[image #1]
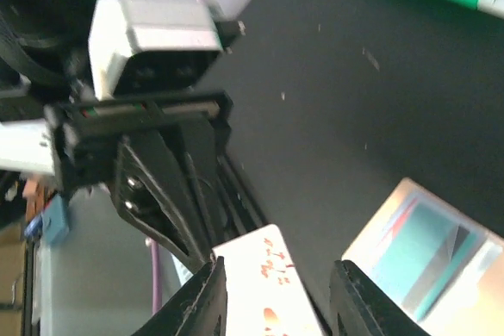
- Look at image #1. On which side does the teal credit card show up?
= right
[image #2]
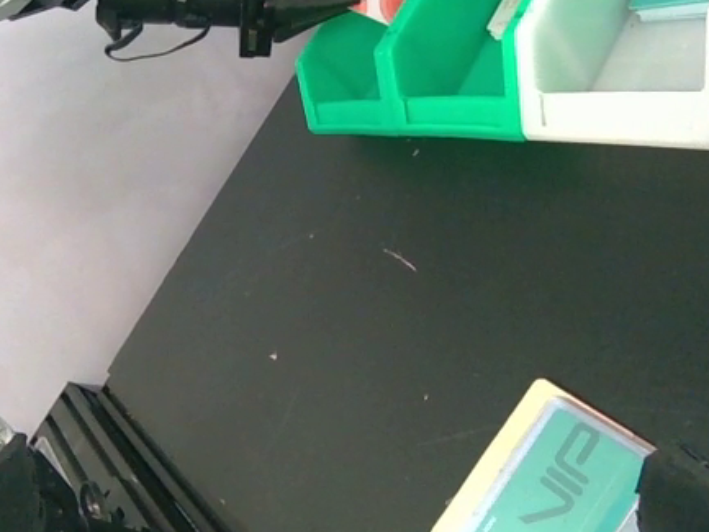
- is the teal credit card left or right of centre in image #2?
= right
